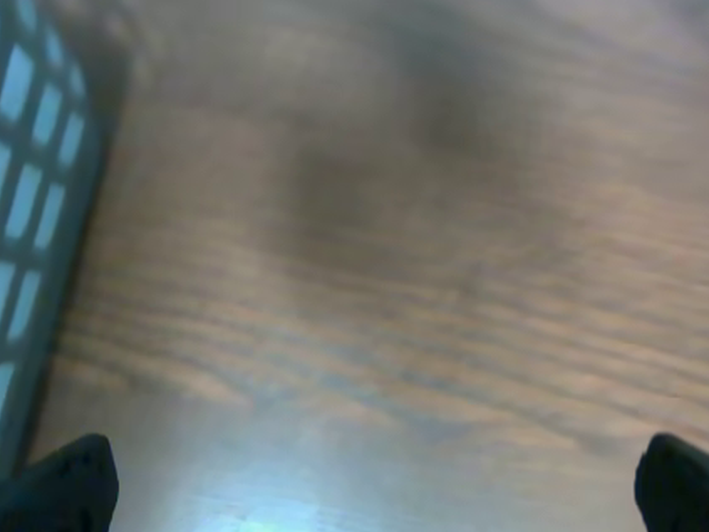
Could you check if the spot at (651, 509) is closer to the camera than 20 cm? Reply YES or NO.
YES
Depth estimate for the spot at (401, 73), please.
approx. 29.1 cm
Quick one: depth of the spot at (379, 259)?
approx. 27.3 cm
What's the depth of the spot at (448, 96) in this frame?
approx. 28.9 cm
Range to the spot at (309, 36)?
approx. 29.4 cm
Measure the straight-line distance from the spot at (448, 96) to the spot at (639, 244).
approx. 12.6 cm
At what distance from the camera does the spot at (639, 244) appear?
approx. 27.5 cm
